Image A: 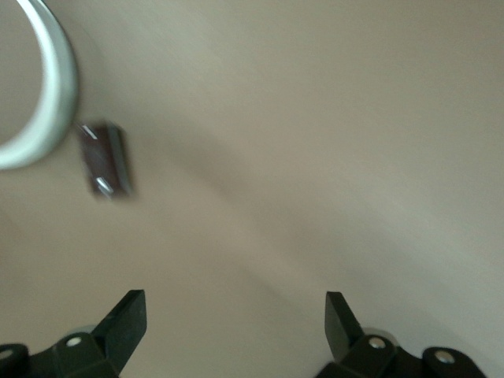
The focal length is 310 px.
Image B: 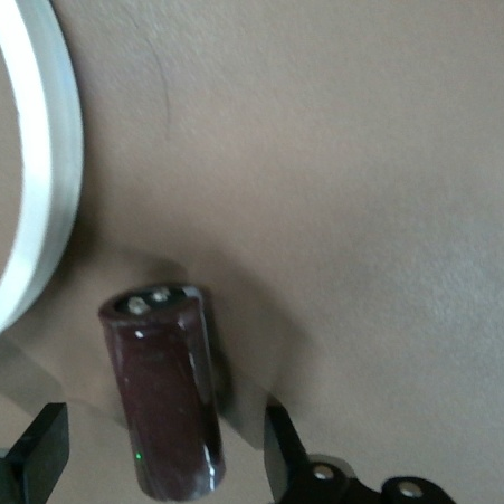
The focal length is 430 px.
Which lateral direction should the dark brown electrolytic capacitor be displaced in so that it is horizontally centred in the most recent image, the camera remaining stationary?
right

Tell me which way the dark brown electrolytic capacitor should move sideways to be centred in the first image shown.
right

